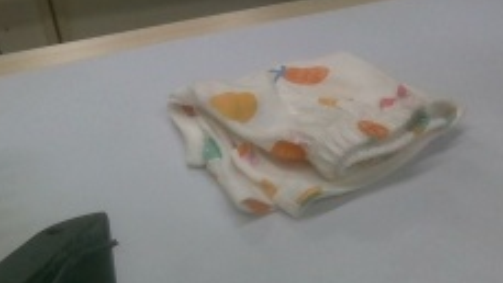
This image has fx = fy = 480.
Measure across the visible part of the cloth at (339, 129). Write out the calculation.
True size ≈ 16.6 cm
Endpoints: (187, 162), (453, 105)
Size in pixels = sqrt((453 - 187)^2 + (162 - 105)^2) = 272 px
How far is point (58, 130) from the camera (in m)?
0.31
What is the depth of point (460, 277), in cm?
21.6
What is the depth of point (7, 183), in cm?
26.2
